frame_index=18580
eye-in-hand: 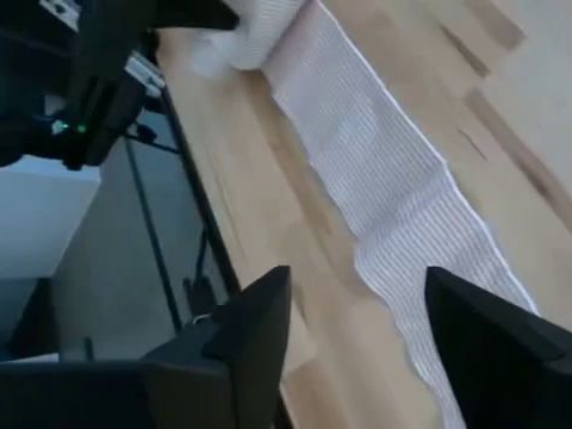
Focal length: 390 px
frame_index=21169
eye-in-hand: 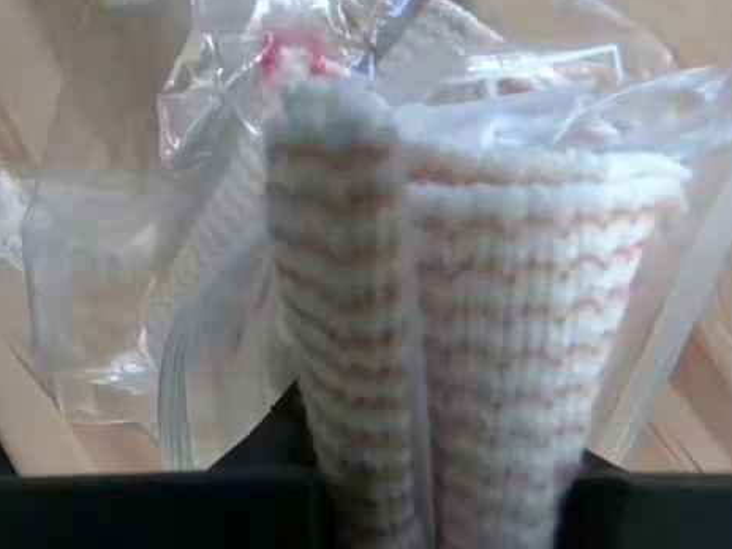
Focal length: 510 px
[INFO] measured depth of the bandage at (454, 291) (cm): 5.7
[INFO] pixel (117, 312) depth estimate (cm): 15.0
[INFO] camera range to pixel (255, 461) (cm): 6.0
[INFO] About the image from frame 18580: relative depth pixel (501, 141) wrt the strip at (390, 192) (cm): -4.6
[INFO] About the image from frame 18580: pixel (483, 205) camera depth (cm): 19.5
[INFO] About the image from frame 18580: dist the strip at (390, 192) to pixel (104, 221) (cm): 279.7
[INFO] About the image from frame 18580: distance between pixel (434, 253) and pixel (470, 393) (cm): 14.1
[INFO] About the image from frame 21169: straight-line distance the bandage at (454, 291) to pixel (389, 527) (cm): 3.1
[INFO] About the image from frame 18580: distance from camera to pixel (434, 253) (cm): 21.2
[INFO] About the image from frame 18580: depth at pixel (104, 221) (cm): 272.1
